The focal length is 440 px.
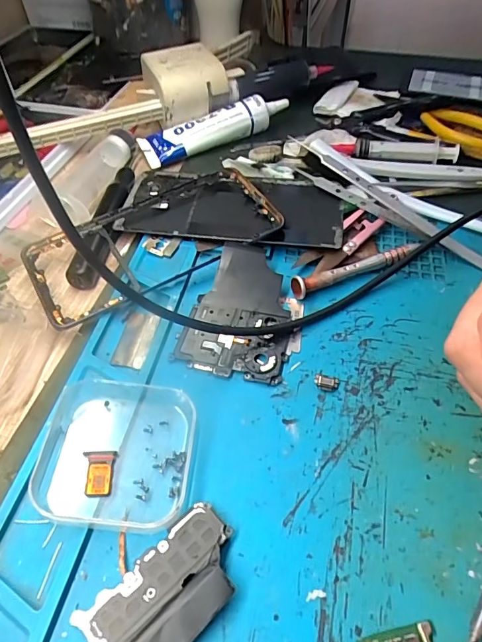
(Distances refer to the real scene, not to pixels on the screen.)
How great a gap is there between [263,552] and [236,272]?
154 mm

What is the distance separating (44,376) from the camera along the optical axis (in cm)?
23.9

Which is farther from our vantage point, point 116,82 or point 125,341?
point 116,82

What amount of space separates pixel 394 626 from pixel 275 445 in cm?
8.2

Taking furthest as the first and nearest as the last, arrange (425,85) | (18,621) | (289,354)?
1. (425,85)
2. (289,354)
3. (18,621)

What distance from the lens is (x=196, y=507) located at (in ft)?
0.608

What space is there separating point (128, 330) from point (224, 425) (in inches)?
3.24

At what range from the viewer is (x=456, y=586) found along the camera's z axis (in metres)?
0.169

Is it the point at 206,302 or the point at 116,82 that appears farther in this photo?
the point at 116,82

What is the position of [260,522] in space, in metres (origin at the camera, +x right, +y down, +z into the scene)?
(0.008, 0.085, 0.185)

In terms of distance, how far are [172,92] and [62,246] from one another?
17.6cm

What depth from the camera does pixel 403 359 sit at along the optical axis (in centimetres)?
23.7

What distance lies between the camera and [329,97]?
1.344ft

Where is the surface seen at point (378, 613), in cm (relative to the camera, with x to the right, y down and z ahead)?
(5.2, 11.0, 16.4)

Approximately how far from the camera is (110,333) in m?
0.248

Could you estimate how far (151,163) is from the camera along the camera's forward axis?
1.216 feet

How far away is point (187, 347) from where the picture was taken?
0.781 ft

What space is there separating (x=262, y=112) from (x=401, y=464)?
1.013ft

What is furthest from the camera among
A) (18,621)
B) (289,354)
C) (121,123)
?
(121,123)

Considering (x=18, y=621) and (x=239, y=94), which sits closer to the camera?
(x=18, y=621)

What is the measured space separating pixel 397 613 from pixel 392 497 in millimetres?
43

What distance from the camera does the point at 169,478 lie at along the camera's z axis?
196 mm

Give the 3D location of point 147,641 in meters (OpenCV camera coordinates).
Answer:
(-0.033, 0.113, 0.154)
